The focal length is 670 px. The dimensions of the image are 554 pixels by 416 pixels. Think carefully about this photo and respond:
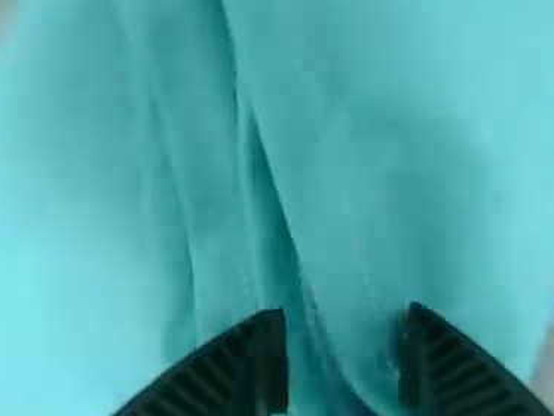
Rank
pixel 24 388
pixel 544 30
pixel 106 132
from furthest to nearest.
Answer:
pixel 24 388, pixel 106 132, pixel 544 30

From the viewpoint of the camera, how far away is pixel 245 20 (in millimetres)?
141

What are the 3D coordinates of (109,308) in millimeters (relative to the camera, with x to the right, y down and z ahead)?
(-37, 22, 153)

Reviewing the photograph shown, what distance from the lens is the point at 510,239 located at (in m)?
0.135

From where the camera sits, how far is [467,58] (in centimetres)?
13.2

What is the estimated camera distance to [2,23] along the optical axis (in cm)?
16.4

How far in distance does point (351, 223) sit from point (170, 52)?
0.174 feet

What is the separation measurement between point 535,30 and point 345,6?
0.125 feet

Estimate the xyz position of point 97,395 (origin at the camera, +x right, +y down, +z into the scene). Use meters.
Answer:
(-0.041, 0.043, 0.157)

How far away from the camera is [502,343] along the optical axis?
13.8 cm

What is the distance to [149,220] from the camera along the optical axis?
149 mm

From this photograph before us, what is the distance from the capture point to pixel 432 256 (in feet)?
0.449

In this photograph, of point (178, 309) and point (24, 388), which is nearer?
point (178, 309)

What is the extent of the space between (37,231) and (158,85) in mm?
47

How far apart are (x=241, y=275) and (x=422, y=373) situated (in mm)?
48

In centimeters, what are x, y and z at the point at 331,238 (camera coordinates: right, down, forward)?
(1.1, 0.6, 13.9)

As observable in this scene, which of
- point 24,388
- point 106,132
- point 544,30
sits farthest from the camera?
point 24,388

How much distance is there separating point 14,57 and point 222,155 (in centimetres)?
5.8

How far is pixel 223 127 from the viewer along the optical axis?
0.472 ft

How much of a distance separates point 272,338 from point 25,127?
8.1 cm

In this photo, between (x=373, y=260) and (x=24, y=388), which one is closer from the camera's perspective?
(x=373, y=260)

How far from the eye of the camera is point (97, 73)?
0.149 meters
